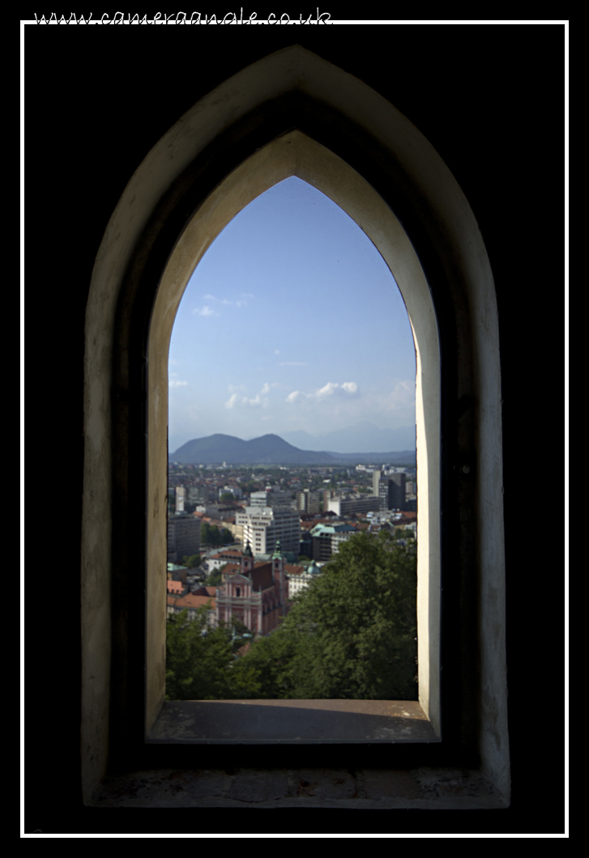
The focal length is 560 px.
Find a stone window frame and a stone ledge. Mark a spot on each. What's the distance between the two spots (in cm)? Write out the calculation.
Stone window frame: at (134, 382), depth ≈ 145.5 cm
Stone ledge: at (300, 788), depth ≈ 134.7 cm
Gap across the image ≈ 106.9 cm
Depth gap = 145.5 − 134.7 = 10.8 cm
Straight-line distance = √(gap across the image² + depth gap²) = √(106.9² + 10.8²) = 107.4 cm
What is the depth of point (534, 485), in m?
1.26
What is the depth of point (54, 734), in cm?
124.2
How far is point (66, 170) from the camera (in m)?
1.27
